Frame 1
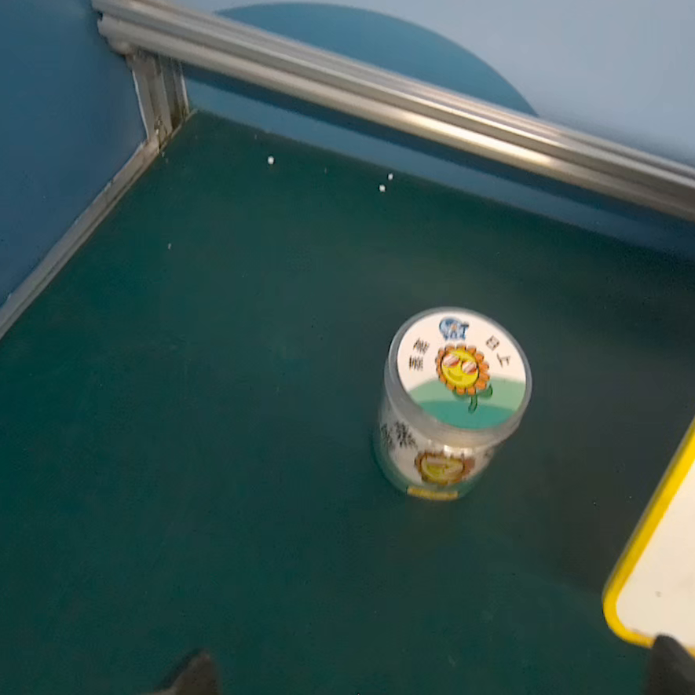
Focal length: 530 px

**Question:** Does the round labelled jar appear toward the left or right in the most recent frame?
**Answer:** right

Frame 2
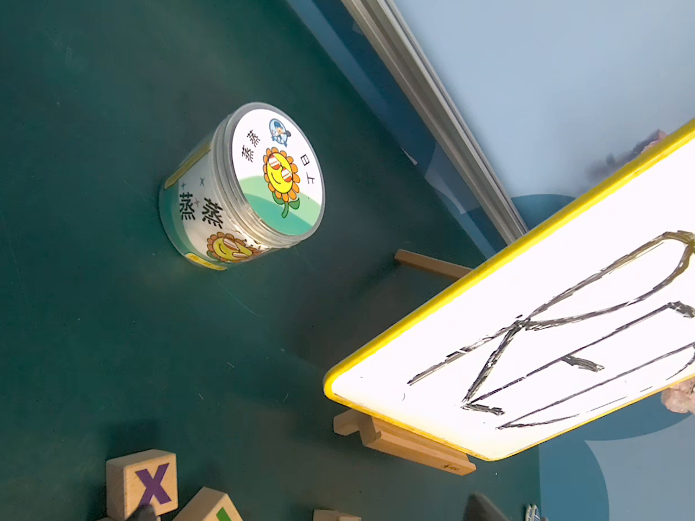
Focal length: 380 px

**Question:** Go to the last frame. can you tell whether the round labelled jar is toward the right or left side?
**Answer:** left

